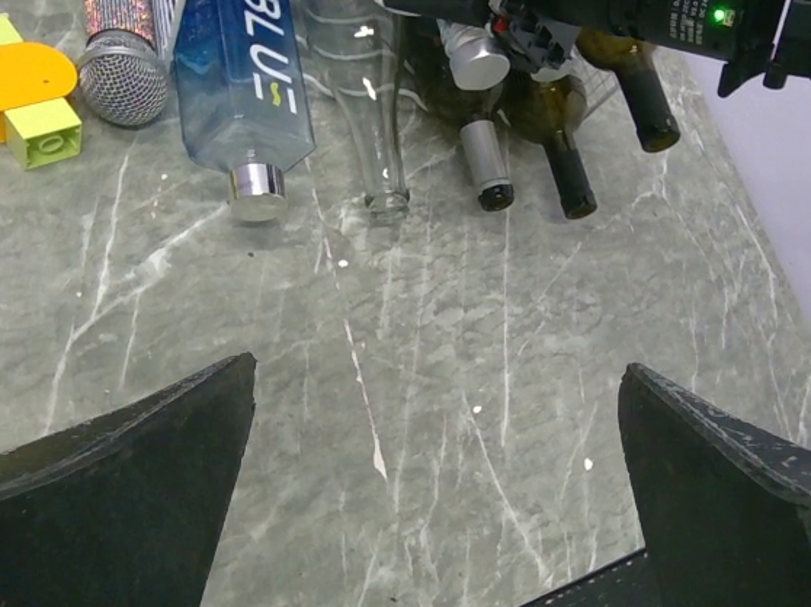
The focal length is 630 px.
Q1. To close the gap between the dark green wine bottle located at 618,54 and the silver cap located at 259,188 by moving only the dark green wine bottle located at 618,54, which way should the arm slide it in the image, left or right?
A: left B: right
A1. A

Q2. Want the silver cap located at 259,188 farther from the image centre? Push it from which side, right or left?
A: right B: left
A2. A

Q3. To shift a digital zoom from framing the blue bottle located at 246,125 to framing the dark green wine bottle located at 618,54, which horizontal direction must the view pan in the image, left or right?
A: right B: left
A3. A

